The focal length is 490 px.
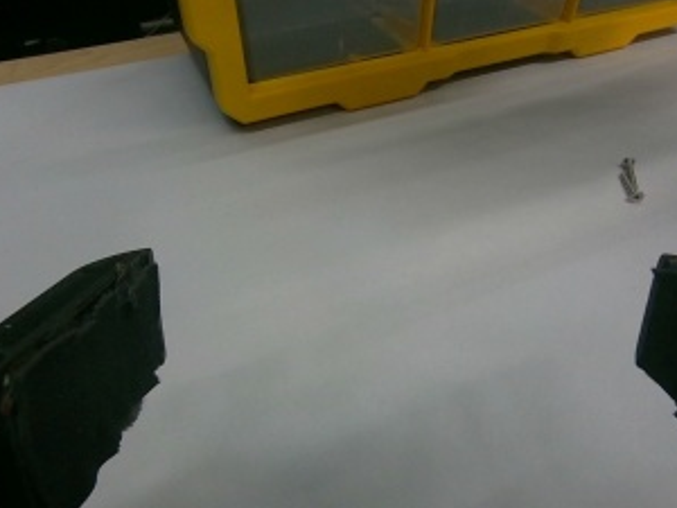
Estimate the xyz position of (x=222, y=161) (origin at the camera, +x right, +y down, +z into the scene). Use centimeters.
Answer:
(-6.4, -5.1, 27.2)

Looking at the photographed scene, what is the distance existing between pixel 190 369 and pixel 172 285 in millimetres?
44

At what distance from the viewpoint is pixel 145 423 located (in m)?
0.168

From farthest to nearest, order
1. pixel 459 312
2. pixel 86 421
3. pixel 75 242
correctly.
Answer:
pixel 75 242 > pixel 459 312 > pixel 86 421

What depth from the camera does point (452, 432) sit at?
0.164 meters

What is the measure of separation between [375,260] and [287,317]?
4.8 cm

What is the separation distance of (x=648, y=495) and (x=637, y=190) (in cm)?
16.1

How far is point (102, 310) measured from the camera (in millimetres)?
70

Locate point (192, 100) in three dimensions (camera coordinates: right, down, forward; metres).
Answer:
(-0.094, -0.099, 0.319)

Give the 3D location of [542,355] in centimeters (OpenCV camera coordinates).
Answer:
(7.8, 3.9, 18.4)

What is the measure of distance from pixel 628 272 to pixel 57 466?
0.224 metres

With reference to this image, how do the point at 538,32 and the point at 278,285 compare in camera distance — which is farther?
the point at 538,32

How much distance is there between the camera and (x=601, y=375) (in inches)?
7.00

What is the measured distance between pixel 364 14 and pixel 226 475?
248mm

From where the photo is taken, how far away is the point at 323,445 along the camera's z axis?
162 mm

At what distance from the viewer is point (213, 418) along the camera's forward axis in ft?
0.555

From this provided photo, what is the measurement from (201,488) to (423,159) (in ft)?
0.640

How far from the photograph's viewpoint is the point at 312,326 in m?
0.195

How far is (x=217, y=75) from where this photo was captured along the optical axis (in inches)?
10.27

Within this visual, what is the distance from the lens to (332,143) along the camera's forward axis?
0.284 meters

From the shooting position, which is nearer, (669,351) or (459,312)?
(669,351)

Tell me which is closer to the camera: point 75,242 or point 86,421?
point 86,421

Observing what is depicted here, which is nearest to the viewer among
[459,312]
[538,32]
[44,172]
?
[459,312]
